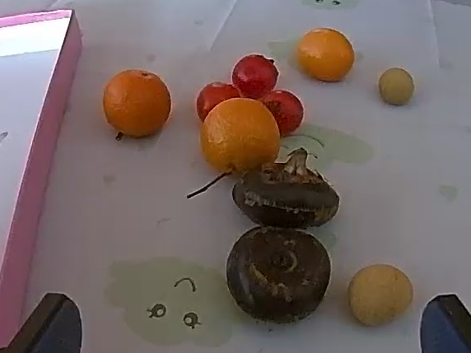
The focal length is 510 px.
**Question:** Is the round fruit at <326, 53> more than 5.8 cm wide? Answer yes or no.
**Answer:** No

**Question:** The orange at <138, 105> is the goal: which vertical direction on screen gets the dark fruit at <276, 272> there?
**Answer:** Up

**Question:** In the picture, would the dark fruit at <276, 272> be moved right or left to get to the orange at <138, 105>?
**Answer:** Left

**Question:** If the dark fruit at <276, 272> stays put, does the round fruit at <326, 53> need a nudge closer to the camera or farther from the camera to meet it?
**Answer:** Closer

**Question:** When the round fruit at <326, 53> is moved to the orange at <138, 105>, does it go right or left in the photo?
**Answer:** Left

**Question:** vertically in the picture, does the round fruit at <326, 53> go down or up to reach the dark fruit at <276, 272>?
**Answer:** Down

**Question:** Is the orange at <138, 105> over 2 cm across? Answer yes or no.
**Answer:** Yes

